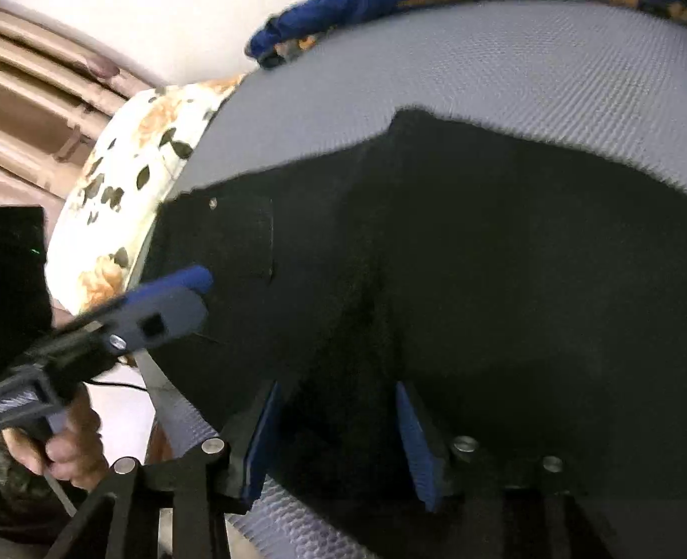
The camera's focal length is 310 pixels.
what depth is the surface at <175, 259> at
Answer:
approx. 26.3 centimetres
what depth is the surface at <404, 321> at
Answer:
approx. 13.4 centimetres
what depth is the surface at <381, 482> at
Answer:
approx. 10.9 centimetres
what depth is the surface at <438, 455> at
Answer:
approx. 7.0 centimetres
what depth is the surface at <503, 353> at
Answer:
approx. 10.6 centimetres
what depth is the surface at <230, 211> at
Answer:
approx. 24.1 centimetres
